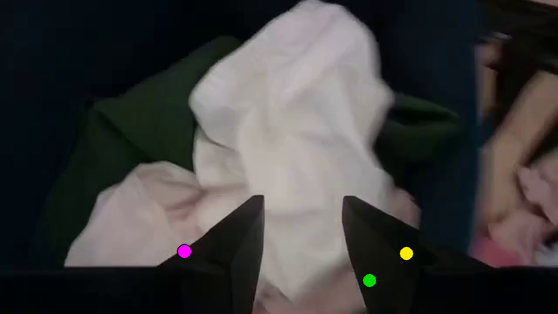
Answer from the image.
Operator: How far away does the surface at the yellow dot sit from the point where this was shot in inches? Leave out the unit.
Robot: 2.6
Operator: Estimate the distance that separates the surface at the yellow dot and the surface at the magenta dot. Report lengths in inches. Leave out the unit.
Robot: 2.0
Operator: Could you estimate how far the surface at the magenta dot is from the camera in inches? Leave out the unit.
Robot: 2.5
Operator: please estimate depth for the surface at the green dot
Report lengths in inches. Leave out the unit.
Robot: 3.3
